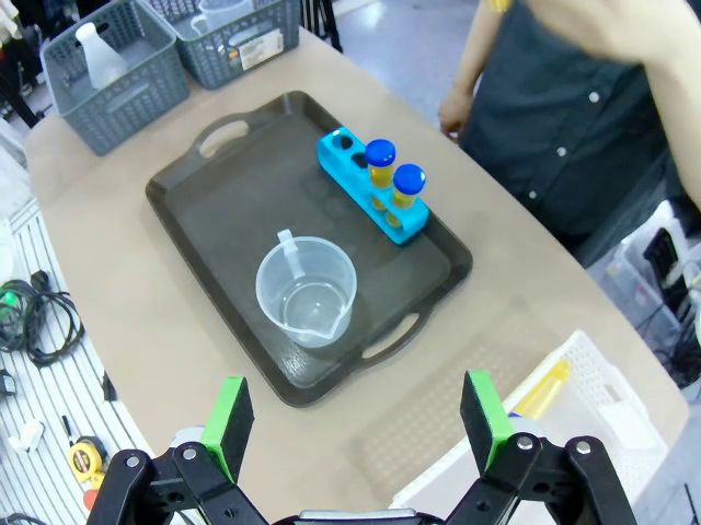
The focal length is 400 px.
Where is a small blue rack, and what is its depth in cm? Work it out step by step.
Location: (340, 150)
Edge pixels: (323, 137), (418, 232)
Apparent size = sqrt((418 - 323)^2 + (232 - 137)^2) = 134 px
Real size: about 17.6 cm
Depth = focal length * real size / apparent size = 400 * 17.6 / 134 = 52.5 cm
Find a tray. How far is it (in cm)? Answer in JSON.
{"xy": [222, 205], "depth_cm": 53.1}
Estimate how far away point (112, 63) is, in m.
0.60
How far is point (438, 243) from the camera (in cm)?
50.1
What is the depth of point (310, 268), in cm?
43.8
